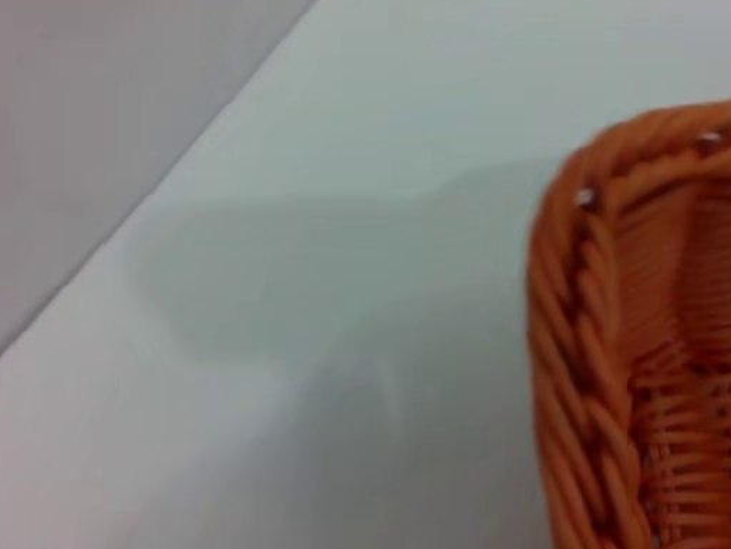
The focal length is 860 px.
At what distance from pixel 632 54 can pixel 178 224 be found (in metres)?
0.17

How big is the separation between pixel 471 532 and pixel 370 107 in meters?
0.15

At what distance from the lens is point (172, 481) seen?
28.9 cm

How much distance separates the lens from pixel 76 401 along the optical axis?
0.30 m

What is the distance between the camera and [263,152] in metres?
0.32

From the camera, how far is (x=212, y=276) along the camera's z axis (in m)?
0.31

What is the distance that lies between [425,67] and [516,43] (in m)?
0.03

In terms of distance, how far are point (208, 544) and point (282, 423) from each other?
45 mm

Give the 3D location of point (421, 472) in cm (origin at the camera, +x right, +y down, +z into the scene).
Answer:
(1.8, 6.3, 27.7)

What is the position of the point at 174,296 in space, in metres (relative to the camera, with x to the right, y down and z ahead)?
(-0.067, 0.008, 0.306)

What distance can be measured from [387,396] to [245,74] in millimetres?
129

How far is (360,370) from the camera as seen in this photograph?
0.947ft

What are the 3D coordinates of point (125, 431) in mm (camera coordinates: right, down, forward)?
(-81, 53, 296)

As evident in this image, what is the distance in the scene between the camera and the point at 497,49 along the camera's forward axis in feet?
1.02

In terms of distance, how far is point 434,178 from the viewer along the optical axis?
0.990 feet

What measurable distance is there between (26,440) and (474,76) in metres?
0.20

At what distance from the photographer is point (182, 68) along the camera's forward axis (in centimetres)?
28.4

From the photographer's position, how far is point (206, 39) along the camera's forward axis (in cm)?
28.4
